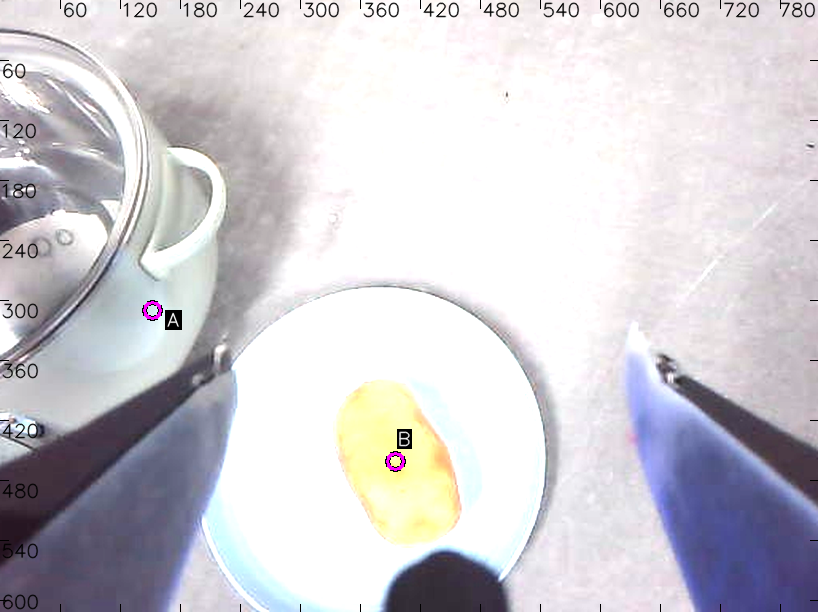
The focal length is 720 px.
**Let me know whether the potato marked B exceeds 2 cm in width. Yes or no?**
yes

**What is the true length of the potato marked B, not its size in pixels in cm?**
9.1 cm

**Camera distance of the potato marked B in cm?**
38.0 cm

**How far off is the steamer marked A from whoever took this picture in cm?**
38.2 cm

